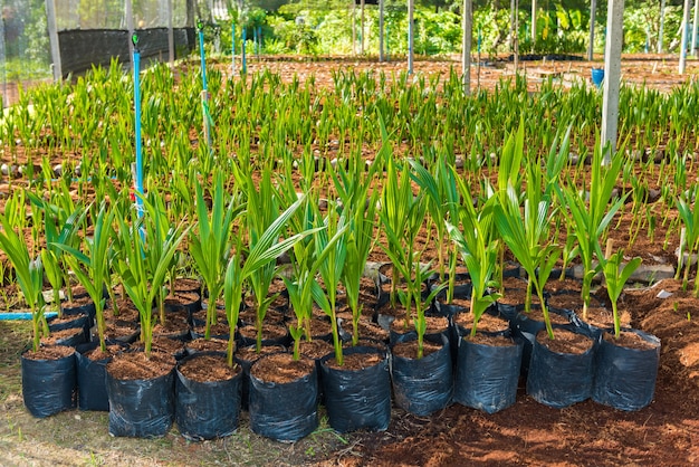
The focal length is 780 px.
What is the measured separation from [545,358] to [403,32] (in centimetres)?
1893

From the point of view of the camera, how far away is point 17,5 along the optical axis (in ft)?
22.2

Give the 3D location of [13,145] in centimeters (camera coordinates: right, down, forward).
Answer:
(-206, -54, 481)

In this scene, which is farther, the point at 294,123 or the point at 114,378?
the point at 294,123

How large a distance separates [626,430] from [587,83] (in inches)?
316

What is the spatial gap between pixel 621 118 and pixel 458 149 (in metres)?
1.03

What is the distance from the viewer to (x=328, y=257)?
84.5 inches

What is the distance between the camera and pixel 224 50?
55.9ft

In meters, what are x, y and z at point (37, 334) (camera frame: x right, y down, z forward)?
(-0.93, 0.30, 2.33)

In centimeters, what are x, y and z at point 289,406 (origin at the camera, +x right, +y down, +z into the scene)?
(-16, 46, 210)

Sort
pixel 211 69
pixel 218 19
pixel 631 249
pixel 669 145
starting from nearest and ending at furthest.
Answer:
pixel 631 249
pixel 669 145
pixel 211 69
pixel 218 19

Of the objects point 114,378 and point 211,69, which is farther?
point 211,69

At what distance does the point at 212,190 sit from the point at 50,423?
1.31 meters

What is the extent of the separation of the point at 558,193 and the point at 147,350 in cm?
128

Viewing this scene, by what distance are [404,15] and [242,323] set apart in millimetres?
19393

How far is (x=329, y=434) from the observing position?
7.18 feet

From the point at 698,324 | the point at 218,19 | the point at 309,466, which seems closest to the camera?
the point at 309,466

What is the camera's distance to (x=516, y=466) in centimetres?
201

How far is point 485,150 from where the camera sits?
477cm

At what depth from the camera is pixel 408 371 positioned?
7.37 feet

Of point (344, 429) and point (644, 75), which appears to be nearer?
point (344, 429)

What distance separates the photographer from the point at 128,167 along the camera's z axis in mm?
3883

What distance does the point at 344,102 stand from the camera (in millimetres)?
5039
